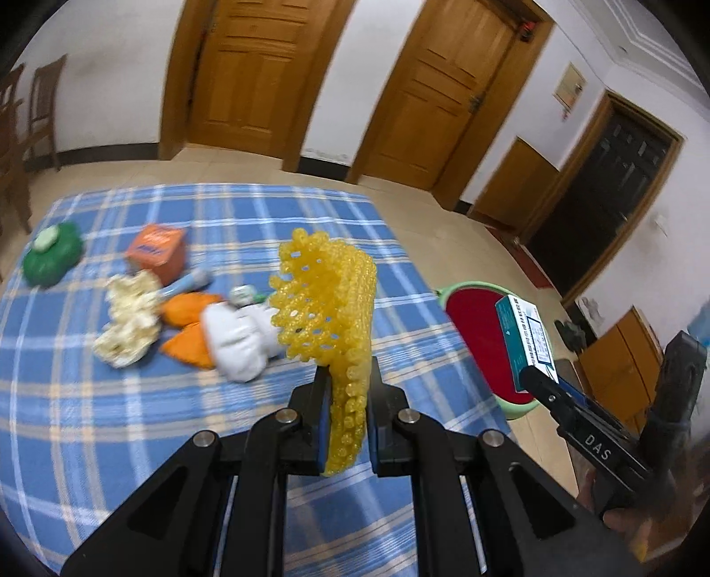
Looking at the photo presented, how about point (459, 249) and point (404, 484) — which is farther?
point (459, 249)

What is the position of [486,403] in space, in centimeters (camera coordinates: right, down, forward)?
(14.3, 11.7, 24.9)

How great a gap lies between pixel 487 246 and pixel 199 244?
2.164 metres

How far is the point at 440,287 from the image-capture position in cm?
135.5

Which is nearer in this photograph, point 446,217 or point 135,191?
point 135,191

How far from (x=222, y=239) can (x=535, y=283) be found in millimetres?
2367

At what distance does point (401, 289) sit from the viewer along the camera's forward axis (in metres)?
0.328

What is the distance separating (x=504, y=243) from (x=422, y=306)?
2.348 m

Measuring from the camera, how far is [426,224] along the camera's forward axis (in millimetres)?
1797

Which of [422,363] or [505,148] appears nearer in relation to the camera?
[422,363]

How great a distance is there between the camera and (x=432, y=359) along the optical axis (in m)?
0.268

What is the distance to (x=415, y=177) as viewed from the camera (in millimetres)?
2149

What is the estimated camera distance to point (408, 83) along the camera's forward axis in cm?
147.4

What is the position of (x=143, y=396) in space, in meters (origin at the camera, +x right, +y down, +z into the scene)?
(-0.157, 0.077, 0.150)

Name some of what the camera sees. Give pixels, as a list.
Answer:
- bench (111,422)

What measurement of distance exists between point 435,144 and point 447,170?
0.271 metres

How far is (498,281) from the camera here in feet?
5.425

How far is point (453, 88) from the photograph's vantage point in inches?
60.53
